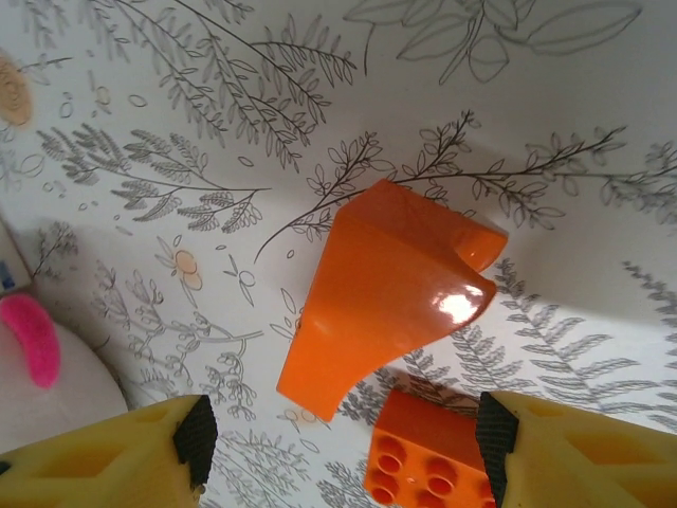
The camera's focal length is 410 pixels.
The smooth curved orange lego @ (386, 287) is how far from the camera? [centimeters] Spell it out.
Nine centimetres

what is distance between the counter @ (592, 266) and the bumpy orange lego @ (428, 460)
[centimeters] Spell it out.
Seven centimetres

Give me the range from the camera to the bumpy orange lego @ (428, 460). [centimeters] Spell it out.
Thirteen centimetres

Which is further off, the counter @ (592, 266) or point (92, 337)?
Point (92, 337)

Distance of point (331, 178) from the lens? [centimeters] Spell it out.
Twelve centimetres

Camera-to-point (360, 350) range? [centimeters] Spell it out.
Ten centimetres

